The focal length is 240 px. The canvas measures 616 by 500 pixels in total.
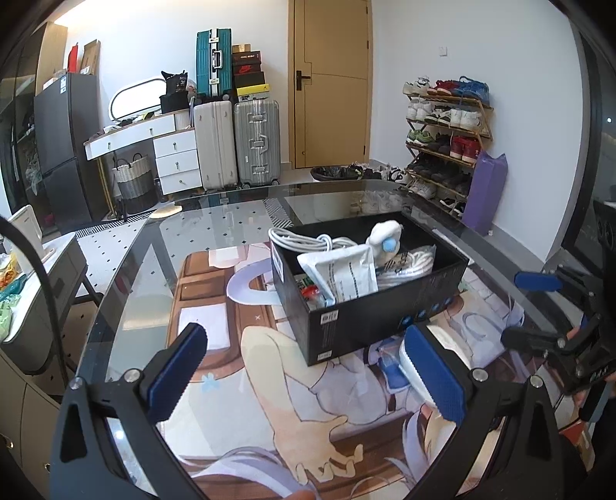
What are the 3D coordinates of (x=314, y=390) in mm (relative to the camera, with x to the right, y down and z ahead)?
(7, 111, 172)

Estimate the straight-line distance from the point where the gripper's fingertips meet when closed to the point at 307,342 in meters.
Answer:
0.050

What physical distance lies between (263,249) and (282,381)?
204 mm

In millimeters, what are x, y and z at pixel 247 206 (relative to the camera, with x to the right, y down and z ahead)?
(-127, -106, 493)

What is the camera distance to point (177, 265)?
313 mm

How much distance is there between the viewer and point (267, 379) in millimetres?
181

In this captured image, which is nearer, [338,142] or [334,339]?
[334,339]

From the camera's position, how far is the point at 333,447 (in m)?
0.130

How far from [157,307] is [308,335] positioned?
0.656 ft

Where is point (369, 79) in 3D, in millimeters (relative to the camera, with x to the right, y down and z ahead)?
(690, -1937, 2000)

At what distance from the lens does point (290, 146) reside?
223.1cm

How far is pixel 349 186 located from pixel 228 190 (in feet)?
4.768

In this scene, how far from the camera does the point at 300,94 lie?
1.933 m

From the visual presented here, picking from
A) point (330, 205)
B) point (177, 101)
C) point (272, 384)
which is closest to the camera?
point (272, 384)

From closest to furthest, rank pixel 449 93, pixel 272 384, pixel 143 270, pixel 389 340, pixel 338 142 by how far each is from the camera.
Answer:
1. pixel 272 384
2. pixel 389 340
3. pixel 143 270
4. pixel 449 93
5. pixel 338 142

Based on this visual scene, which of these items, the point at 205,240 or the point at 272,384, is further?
the point at 205,240

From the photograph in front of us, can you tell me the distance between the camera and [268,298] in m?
0.261

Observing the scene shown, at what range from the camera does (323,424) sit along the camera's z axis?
0.481 feet

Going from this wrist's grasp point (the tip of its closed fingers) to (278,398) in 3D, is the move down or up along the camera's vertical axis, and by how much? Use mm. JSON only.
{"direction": "down", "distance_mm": 81}

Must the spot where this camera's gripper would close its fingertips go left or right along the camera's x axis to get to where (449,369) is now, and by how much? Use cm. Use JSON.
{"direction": "right", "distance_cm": 5.4}

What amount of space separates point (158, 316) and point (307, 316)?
193 millimetres

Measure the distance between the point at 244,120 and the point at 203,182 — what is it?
58.1 cm

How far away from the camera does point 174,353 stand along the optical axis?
0.080 meters

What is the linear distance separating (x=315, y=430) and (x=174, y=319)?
18.6 cm

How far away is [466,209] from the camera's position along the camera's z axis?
49.01 inches

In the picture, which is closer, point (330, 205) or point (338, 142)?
point (330, 205)

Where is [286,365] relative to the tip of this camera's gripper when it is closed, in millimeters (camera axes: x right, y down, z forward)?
(-18, 62, 62)
